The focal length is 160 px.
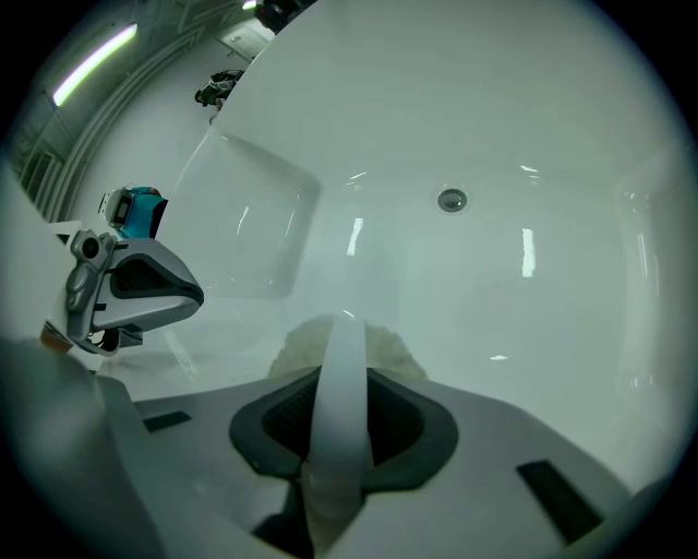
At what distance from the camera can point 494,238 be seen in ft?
0.860

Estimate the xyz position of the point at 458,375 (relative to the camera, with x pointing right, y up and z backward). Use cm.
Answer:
(19.8, -15.8, -25.0)

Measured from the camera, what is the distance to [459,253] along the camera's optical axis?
297mm

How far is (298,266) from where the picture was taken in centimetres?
54.0

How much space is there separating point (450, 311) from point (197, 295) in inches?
14.62

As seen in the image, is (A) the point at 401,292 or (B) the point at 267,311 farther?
(B) the point at 267,311

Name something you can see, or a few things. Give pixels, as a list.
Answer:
- cloth (287, 356)

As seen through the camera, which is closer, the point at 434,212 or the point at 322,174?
the point at 434,212

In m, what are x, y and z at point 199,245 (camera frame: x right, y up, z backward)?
(-0.504, 0.146, -0.430)

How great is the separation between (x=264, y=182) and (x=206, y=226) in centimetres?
25.7

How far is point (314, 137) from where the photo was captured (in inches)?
15.09

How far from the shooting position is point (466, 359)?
0.250m

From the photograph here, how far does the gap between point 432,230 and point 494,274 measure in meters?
0.159

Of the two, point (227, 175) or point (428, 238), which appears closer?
point (428, 238)

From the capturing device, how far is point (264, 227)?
1.764 ft

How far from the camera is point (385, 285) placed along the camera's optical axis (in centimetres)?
36.8

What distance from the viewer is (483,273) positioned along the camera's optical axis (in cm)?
26.5

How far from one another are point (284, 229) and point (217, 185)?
295 millimetres
